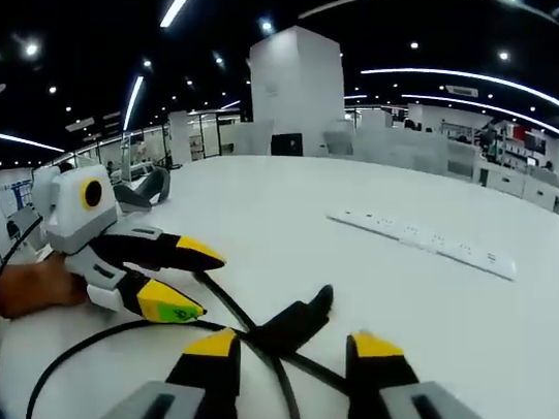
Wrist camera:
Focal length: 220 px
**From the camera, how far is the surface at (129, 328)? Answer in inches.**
5 in

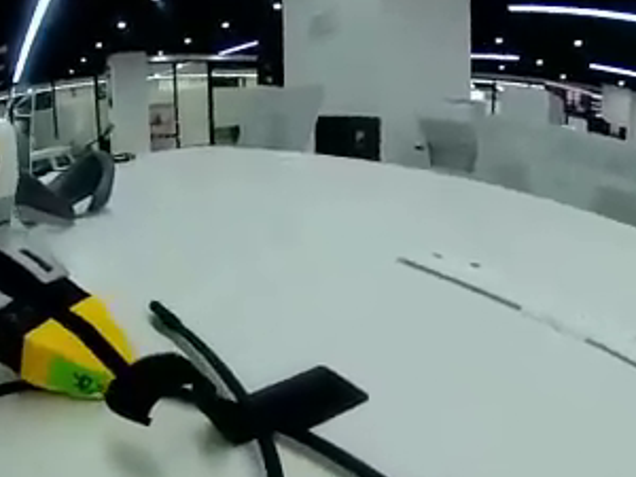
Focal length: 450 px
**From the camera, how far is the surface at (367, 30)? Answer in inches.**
104 in

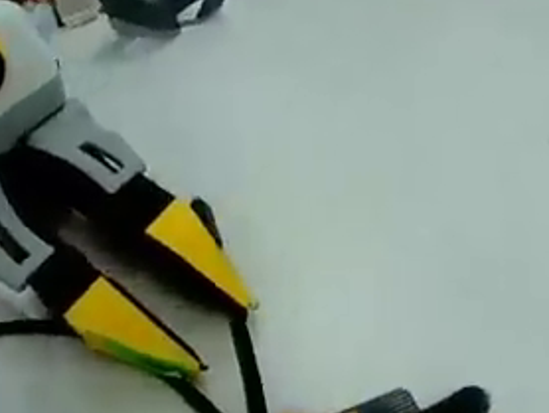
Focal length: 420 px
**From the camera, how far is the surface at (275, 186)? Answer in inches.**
8 in

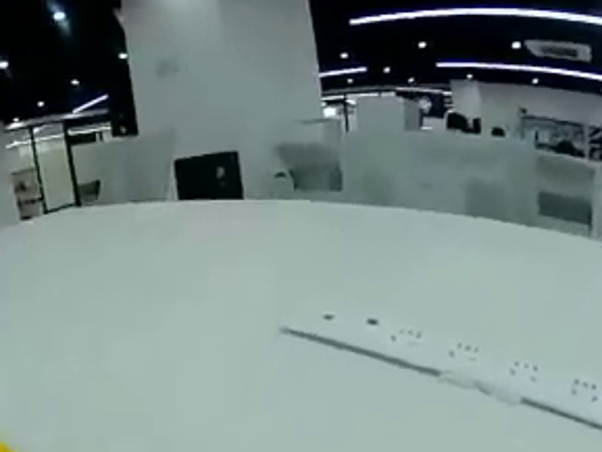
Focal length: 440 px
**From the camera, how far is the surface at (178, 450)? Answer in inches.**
7 in

